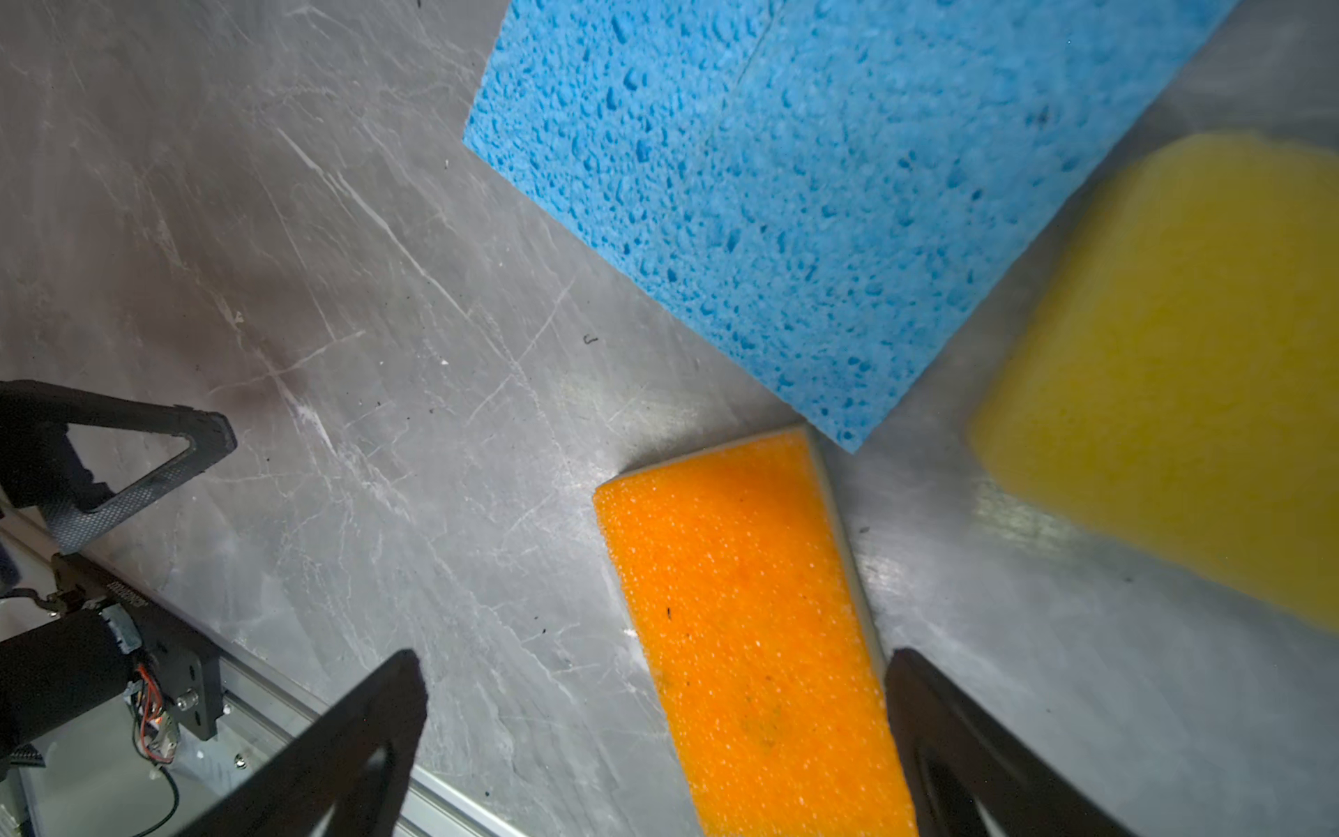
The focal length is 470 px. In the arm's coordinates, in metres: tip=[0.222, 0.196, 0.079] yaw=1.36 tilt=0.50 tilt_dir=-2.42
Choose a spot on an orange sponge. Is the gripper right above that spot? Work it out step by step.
Orange sponge: pixel (722, 530)
Where the gripper would land: (716, 557)
Gap right in the image ~ 0.002 m
Gap up in the image ~ 0.009 m
Image right, in the arm's axes = (cos(yaw), sin(yaw)) = (cos(1.36), sin(1.36)) = (0.209, 0.978)
Image up, in the arm's axes = (-sin(yaw), cos(yaw)) = (-0.978, 0.209)
Move = gap right * image right + gap up * image up = 0.002 * (0.209, 0.978) + 0.009 * (-0.978, 0.209) = (-0.008, 0.004) m
Goal = tip + move = (0.222, 0.196) + (-0.008, 0.004) = (0.214, 0.200) m
Distance to move = sqrt((-0.008)**2 + 0.004**2) = 0.009 m
Lined up (within 0.02 m)? 0.009 < 0.02, so yes
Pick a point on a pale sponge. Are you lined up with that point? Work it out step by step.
Pale sponge: pixel (1160, 413)
Where the gripper would land: (716, 557)
Gap right in the image ~ 0.090 m
Gap up in the image ~ 0.049 m
Image right, in the arm's axes = (cos(yaw), sin(yaw)) = (cos(1.36), sin(1.36)) = (0.209, 0.978)
Image up, in the arm's axes = (-sin(yaw), cos(yaw)) = (-0.978, 0.209)
Move = gap right * image right + gap up * image up = 0.090 * (0.209, 0.978) + 0.049 * (-0.978, 0.209) = (-0.029, 0.098) m
Goal = tip + move = (0.222, 0.196) + (-0.029, 0.098) = (0.193, 0.294) m
Distance to move = sqrt((-0.029)**2 + 0.098**2) = 0.102 m
Lined up (within 0.02 m)? 0.102 >= 0.02, so no
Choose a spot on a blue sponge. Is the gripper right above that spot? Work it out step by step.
Blue sponge: pixel (816, 164)
Where the gripper would land: (716, 557)
Gap right in the image ~ 0.023 m
Gap up in the image ~ 0.100 m
Image right, in the arm's axes = (cos(yaw), sin(yaw)) = (cos(1.36), sin(1.36)) = (0.209, 0.978)
Image up, in the arm's axes = (-sin(yaw), cos(yaw)) = (-0.978, 0.209)
Move = gap right * image right + gap up * image up = 0.023 * (0.209, 0.978) + 0.100 * (-0.978, 0.209) = (-0.093, 0.043) m
Goal = tip + move = (0.222, 0.196) + (-0.093, 0.043) = (0.129, 0.239) m
Distance to move = sqrt((-0.093)**2 + 0.043**2) = 0.102 m
Lined up (within 0.02 m)? 0.102 >= 0.02, so no
